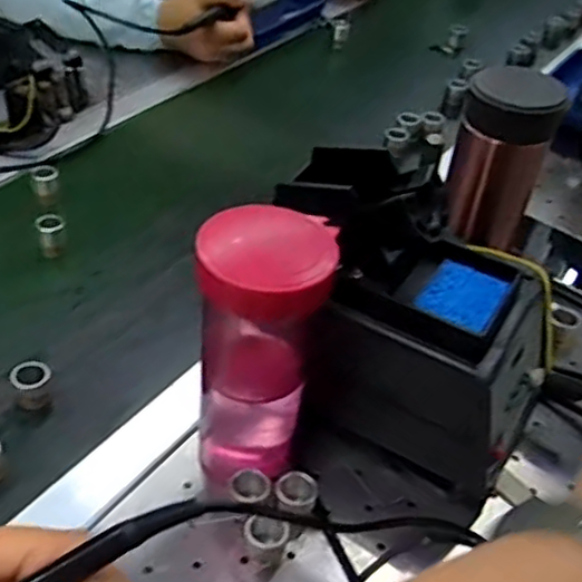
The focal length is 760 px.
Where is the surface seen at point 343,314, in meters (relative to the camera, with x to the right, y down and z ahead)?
(0.032, 0.015, 0.460)

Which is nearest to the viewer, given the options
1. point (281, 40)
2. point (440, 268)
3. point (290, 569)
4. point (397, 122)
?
point (290, 569)

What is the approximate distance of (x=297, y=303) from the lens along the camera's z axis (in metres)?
0.373

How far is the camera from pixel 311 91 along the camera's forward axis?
3.201ft

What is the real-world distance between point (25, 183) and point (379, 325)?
0.437 metres

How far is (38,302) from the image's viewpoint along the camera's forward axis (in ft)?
1.994

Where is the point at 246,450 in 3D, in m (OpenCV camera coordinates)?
(-0.027, 0.100, 0.470)

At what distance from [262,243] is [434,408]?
0.517ft

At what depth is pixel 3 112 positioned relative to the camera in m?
0.795

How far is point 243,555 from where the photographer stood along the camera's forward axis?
0.438 metres

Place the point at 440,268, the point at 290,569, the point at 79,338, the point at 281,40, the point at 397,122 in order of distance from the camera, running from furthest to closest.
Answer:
the point at 281,40
the point at 397,122
the point at 79,338
the point at 440,268
the point at 290,569

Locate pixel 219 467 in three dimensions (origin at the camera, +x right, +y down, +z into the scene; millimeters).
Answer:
(-45, 112, 476)

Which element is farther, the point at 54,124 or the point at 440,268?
the point at 54,124

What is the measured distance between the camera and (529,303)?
492 mm

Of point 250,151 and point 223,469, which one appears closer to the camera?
point 223,469

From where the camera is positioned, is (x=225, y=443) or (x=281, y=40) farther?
(x=281, y=40)

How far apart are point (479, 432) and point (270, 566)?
5.76 inches

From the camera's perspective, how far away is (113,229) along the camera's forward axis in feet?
2.227

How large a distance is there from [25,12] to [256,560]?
897 millimetres

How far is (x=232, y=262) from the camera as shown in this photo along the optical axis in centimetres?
37.3

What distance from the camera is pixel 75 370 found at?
53.6 cm

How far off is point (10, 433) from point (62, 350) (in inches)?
2.98

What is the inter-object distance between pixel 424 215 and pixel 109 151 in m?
0.443
